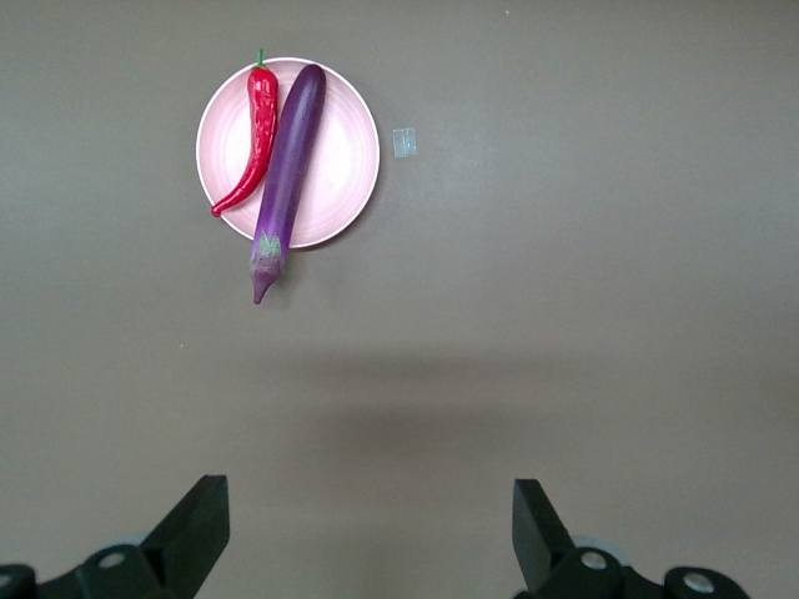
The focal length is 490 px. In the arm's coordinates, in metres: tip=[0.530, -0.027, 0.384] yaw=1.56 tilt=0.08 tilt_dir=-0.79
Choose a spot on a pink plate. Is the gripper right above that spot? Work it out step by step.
Pink plate: at (345, 161)
Where the gripper would land: (414, 308)
Offset right in the image ~ -0.074 m
Offset up in the image ~ 0.165 m
Image right, in the arm's axes = (cos(yaw), sin(yaw)) = (cos(1.56), sin(1.56)) = (0.011, 1.000)
Image up, in the arm's axes = (-sin(yaw), cos(yaw)) = (-1.000, 0.011)
Move = offset right * image right + offset up * image up = -0.074 * (0.011, 1.000) + 0.165 * (-1.000, 0.011) = (-0.166, -0.072) m
Target = tip + move = (0.530, -0.027) + (-0.166, -0.072) = (0.364, -0.099) m
Length of the move = sqrt((-0.166)**2 + (-0.072)**2) = 0.181 m
Lined up (within 0.02 m)? 0.181 >= 0.02, so no
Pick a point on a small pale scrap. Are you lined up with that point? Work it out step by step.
Small pale scrap: at (403, 136)
Where the gripper would land: (414, 308)
Offset right in the image ~ -0.009 m
Offset up in the image ~ 0.191 m
Image right, in the arm's axes = (cos(yaw), sin(yaw)) = (cos(1.56), sin(1.56)) = (0.011, 1.000)
Image up, in the arm's axes = (-sin(yaw), cos(yaw)) = (-1.000, 0.011)
Move = offset right * image right + offset up * image up = -0.009 * (0.011, 1.000) + 0.191 * (-1.000, 0.011) = (-0.191, -0.007) m
Target = tip + move = (0.530, -0.027) + (-0.191, -0.007) = (0.339, -0.034) m
Length of the move = sqrt((-0.191)**2 + (-0.007)**2) = 0.191 m
Lined up (within 0.02 m)? 0.191 >= 0.02, so no
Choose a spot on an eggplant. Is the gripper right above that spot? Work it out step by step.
Eggplant: at (297, 125)
Where the gripper would land: (414, 308)
Offset right in the image ~ -0.115 m
Offset up in the image ~ 0.198 m
Image right, in the arm's axes = (cos(yaw), sin(yaw)) = (cos(1.56), sin(1.56)) = (0.011, 1.000)
Image up, in the arm's axes = (-sin(yaw), cos(yaw)) = (-1.000, 0.011)
Move = offset right * image right + offset up * image up = -0.115 * (0.011, 1.000) + 0.198 * (-1.000, 0.011) = (-0.199, -0.113) m
Target = tip + move = (0.530, -0.027) + (-0.199, -0.113) = (0.331, -0.140) m
Length of the move = sqrt((-0.199)**2 + (-0.113)**2) = 0.229 m
Lined up (within 0.02 m)? 0.229 >= 0.02, so no
